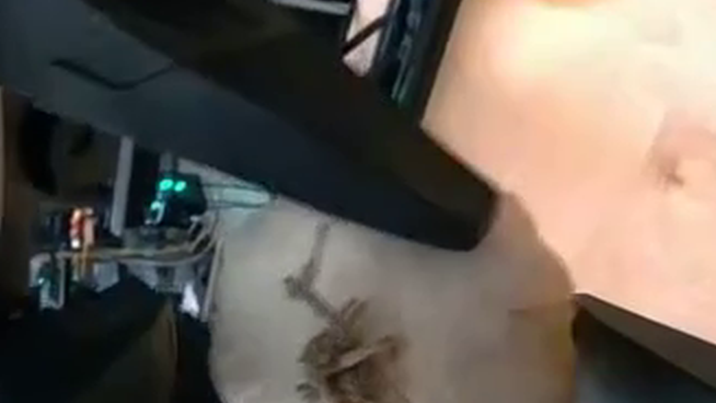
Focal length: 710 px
the white garlic bulb at <384, 371> lateral position vs fingertips (inches; positive means right) = -0.1
